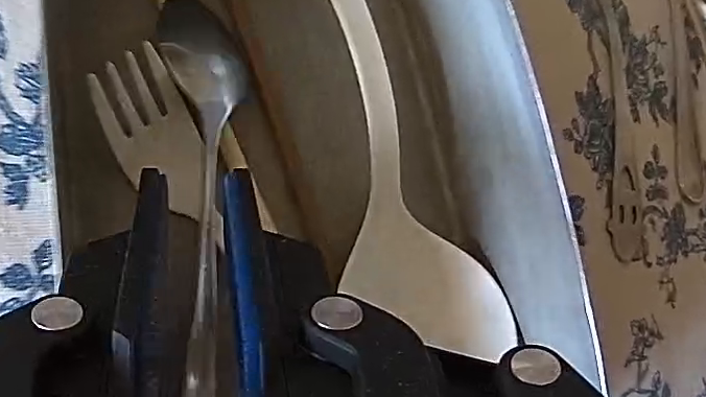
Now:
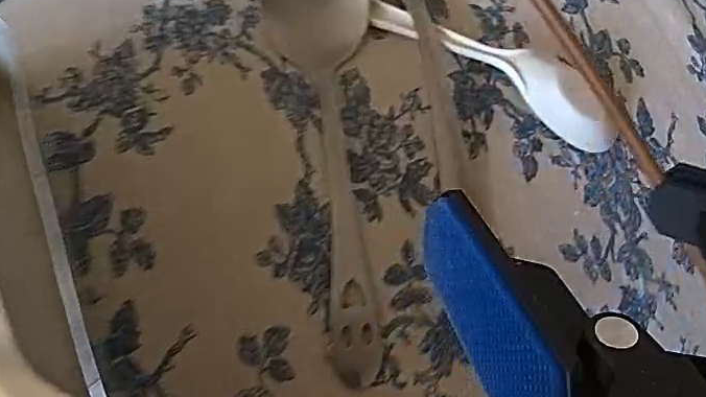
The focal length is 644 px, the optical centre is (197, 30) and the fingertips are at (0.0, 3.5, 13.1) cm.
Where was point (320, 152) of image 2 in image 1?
[604, 57]
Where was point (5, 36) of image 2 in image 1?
out of view
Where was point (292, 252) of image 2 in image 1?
[586, 134]
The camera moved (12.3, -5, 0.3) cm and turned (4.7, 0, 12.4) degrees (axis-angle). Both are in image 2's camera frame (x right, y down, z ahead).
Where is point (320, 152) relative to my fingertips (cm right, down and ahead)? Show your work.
Match in image 1: (604, 57)
Lens distortion: too large to triangulate
Depth ≈ 22.3 cm
Right of the camera ≈ 4.4 cm
Down from the camera ≈ 4.4 cm
Offset = (right, down, depth) - fingertips = (4.4, 4.4, 22.3) - (0.0, 3.5, 13.1) = (4.4, 0.9, 9.2) cm
Is that point where the fingertips would close? no
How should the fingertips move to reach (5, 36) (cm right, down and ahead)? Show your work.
Match in image 1: out of view, so can't triangulate
Depth ≈ 18.1 cm
Right of the camera ≈ -5.6 cm
Down from the camera ≈ 0.2 cm
Offset = (right, down, depth) - fingertips = (-5.6, 0.2, 18.1) - (0.0, 3.5, 13.1) = (-5.6, -3.3, 5.0) cm
Is that point where the fingertips would close? no
